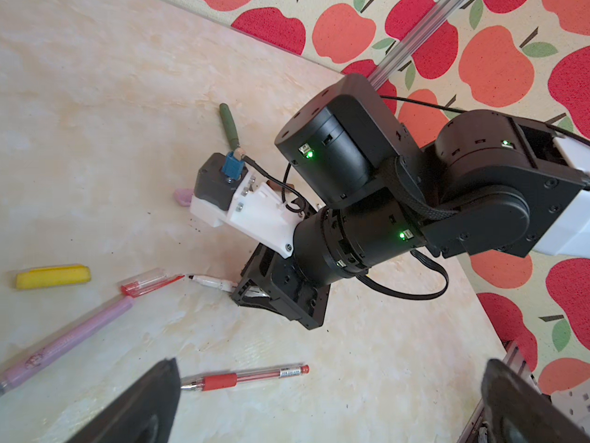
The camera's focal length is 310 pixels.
[request] For the yellow cap near x=52, y=277 to reach the dark green pen near x=230, y=128, which vertical direction in the image does it need to move?
Options: up | down
[reply] up
[request] Holding the dark green pen near x=230, y=128 in place, does the gripper have to shift left to align with it horizontally?
Options: No | Yes
[reply] Yes
[request] in the image, relative to the dark green pen near x=230, y=128, is the yellow cap near x=52, y=277 left or right?
Options: right | left
[reply] left
[request] Is the yellow cap near x=52, y=277 supposed to come closer to the camera or go farther from the camera to get to the dark green pen near x=230, y=128?
Options: farther | closer
[reply] farther
